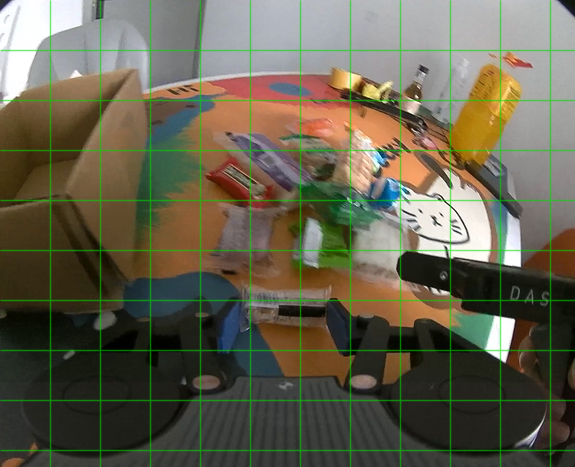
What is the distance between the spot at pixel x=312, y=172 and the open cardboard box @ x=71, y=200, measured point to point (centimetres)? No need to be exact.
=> About 23 cm
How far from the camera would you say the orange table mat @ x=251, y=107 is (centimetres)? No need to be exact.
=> About 40 cm
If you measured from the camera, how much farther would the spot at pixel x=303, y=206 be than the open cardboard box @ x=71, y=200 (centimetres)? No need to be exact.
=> About 15 cm
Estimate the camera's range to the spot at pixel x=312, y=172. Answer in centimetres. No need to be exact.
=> About 27 cm
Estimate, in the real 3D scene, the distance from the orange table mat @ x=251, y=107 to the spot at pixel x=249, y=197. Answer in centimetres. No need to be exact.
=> About 25 cm
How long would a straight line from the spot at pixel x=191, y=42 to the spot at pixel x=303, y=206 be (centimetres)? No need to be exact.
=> About 203 cm
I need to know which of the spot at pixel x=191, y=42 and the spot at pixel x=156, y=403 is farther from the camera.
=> The spot at pixel x=191, y=42
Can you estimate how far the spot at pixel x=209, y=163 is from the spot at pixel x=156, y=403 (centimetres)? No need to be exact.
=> About 26 cm
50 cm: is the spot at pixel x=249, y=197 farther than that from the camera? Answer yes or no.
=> No
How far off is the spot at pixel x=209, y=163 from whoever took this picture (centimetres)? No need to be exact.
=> About 27 cm
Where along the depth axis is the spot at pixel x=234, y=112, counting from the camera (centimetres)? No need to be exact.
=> About 37 cm
